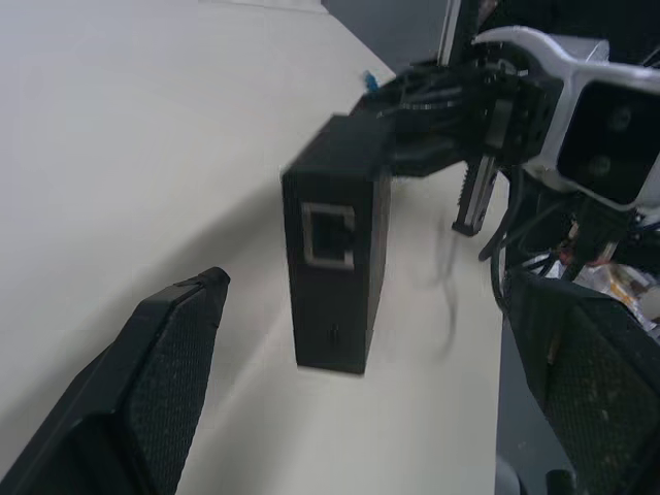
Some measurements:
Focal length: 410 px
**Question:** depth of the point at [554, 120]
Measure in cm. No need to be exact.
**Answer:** 15

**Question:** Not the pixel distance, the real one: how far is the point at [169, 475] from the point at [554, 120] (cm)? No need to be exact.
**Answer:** 16

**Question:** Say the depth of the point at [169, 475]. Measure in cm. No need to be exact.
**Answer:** 7

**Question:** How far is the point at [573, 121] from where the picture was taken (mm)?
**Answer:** 144

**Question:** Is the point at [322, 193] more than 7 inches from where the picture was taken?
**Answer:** No.

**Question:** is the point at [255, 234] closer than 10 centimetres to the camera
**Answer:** No.

